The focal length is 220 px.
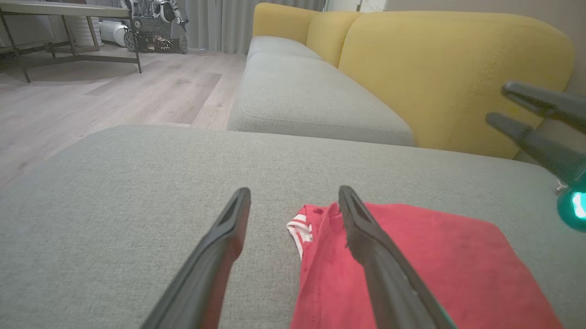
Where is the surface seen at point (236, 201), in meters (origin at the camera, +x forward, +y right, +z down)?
(0.093, -0.023, 0.012)

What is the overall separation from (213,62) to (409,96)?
8.101 feet

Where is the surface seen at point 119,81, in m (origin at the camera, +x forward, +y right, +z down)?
(1.617, -1.288, -0.689)

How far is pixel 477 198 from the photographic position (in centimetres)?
31.7

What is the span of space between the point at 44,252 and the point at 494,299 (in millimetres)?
363

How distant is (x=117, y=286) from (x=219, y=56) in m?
3.38

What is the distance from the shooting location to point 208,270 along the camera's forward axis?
65 millimetres

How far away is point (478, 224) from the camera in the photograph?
0.677ft

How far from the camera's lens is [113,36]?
2.58m

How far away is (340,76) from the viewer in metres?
1.03

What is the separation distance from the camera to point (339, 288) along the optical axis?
0.14 metres

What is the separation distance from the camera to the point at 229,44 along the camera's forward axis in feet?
10.72

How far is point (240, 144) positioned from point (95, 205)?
20.6cm

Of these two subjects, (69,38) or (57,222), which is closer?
(57,222)

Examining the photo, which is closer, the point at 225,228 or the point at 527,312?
the point at 225,228

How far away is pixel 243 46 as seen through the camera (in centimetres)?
331.1

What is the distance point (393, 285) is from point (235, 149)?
323 mm

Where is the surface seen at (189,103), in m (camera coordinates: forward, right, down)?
(1.466, -0.681, -0.470)

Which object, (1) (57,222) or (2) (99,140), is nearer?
(1) (57,222)

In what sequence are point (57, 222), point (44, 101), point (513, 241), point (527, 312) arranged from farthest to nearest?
1. point (44, 101)
2. point (513, 241)
3. point (57, 222)
4. point (527, 312)

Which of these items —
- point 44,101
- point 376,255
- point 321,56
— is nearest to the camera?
point 376,255

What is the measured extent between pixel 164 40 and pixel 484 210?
11.053 feet

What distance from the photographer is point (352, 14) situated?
1.48m
